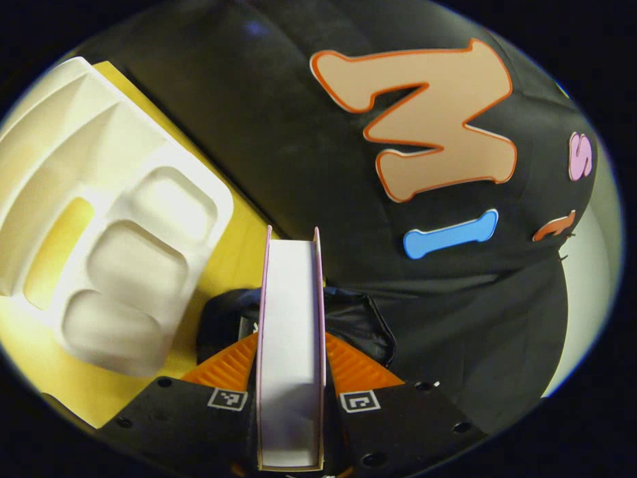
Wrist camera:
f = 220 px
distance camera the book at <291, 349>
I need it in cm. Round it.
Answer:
About 10 cm.
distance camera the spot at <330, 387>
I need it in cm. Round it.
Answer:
About 8 cm.
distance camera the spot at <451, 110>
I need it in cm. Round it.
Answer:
About 23 cm.
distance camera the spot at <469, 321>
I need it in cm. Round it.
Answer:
About 83 cm.
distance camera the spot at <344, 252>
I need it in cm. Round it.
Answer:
About 66 cm.
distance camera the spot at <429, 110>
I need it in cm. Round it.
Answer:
About 24 cm.
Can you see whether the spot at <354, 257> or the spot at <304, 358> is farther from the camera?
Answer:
the spot at <354, 257>
